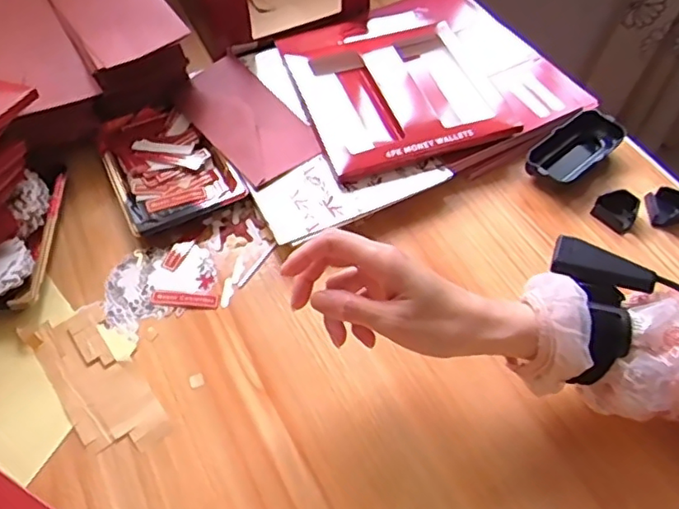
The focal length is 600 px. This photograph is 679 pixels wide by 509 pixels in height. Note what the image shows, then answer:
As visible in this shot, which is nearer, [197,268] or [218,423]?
[218,423]

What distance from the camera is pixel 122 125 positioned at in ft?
2.053

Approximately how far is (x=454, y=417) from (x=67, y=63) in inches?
19.48

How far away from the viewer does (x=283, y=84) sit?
2.177ft

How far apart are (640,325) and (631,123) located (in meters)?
1.650

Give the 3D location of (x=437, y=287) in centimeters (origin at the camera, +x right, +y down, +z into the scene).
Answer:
(6.5, 2.2, 39.6)

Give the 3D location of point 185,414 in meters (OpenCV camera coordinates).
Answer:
(-0.120, 0.125, 0.467)

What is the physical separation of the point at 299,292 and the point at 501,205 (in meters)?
0.255

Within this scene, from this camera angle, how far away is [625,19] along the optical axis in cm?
144.7

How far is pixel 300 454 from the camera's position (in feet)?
1.472

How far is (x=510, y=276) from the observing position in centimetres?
53.9

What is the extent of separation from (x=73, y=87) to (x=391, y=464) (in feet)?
1.468

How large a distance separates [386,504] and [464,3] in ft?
2.077

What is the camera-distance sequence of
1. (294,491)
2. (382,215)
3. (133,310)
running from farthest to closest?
1. (382,215)
2. (133,310)
3. (294,491)

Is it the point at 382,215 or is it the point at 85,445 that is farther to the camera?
the point at 382,215

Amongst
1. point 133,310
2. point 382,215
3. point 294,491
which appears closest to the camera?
point 294,491

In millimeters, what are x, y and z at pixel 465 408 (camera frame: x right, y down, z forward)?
(99, 121, 468)

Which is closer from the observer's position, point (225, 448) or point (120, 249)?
point (225, 448)

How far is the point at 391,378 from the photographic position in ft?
1.588

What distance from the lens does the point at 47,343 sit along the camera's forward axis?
49.8cm

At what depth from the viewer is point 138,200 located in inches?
23.18

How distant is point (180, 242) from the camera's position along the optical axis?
1.868 feet

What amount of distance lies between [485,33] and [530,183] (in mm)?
274
